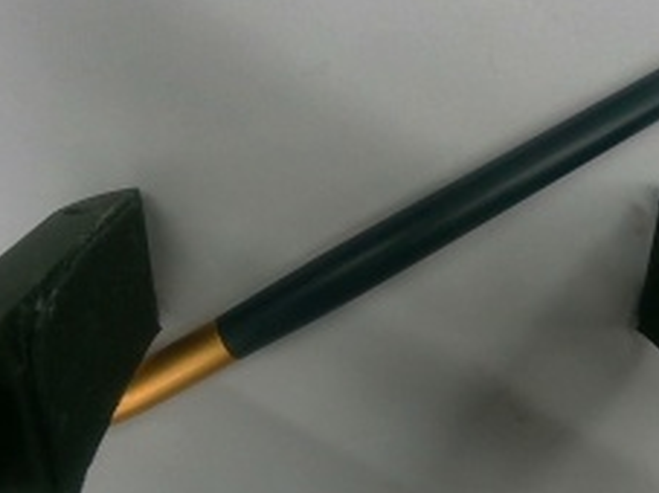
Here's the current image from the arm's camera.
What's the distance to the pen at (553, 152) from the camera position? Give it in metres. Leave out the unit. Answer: 0.090
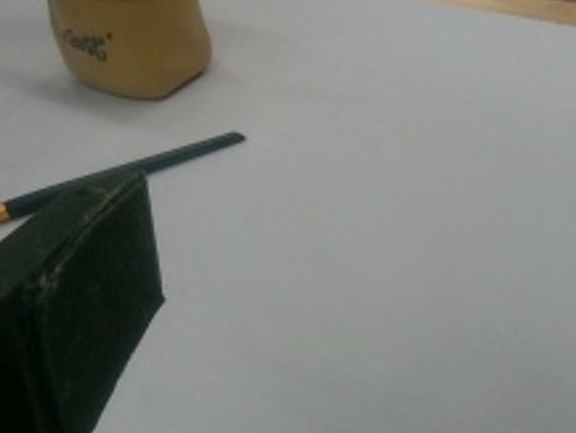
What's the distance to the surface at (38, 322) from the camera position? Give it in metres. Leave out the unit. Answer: 0.071
